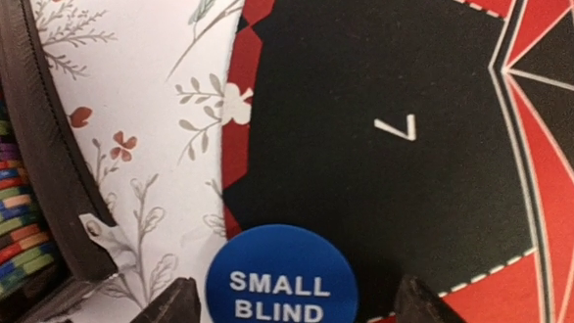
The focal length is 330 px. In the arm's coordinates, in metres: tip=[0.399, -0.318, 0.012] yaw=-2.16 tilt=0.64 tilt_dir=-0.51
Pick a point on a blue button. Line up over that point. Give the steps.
Blue button: at (281, 287)
Spot straight below the gripper: (297, 294)
Error right in the picture ≈ -0.005 m
Error up in the picture ≈ 0.002 m
Picture right, in the arm's axes = (cos(yaw), sin(yaw)) = (cos(-2.16), sin(-2.16)) = (-0.556, -0.831)
Picture up, in the arm's axes = (-sin(yaw), cos(yaw)) = (0.831, -0.556)
Move = error right × picture right + error up × picture up = -0.005 × (-0.556, -0.831) + 0.002 × (0.831, -0.556) = (0.004, 0.003) m
New position = tip + move = (0.399, -0.318) + (0.004, 0.003) = (0.403, -0.315) m
Length of the move = √(0.004² + 0.003²) = 0.005 m
Lined up already (within 0.02 m)? 0.005 < 0.02, so yes
